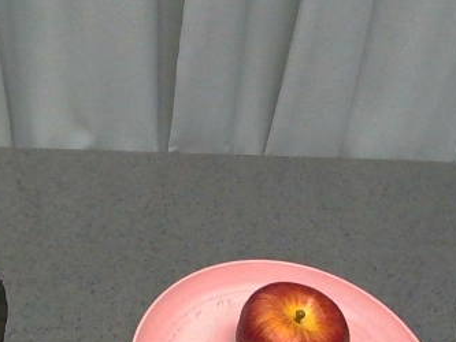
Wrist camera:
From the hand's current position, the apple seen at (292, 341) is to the right.
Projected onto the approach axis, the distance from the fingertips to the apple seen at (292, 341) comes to 0.183 m.
